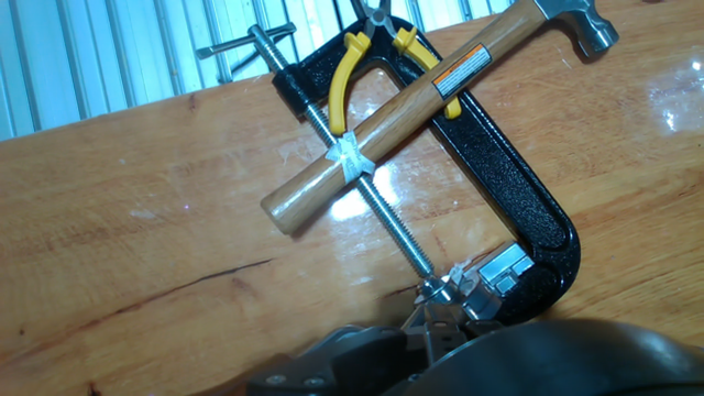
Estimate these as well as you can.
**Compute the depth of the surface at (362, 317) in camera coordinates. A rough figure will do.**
44 cm

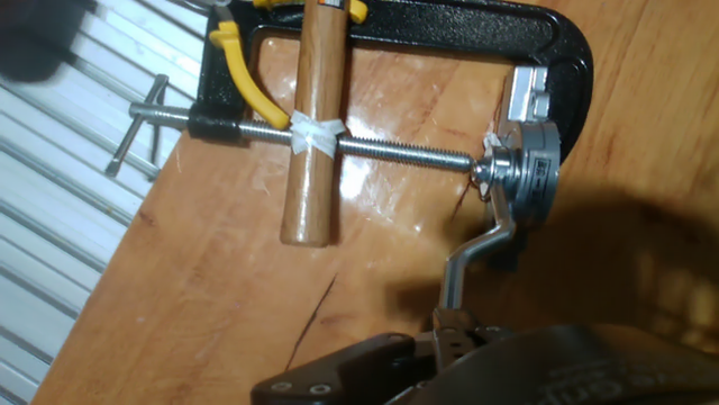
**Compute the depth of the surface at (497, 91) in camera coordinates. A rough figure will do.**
40 cm

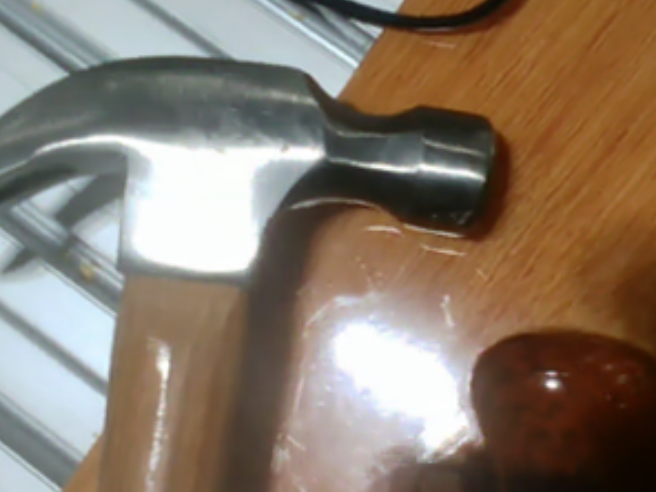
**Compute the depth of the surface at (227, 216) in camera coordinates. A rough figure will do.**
22 cm

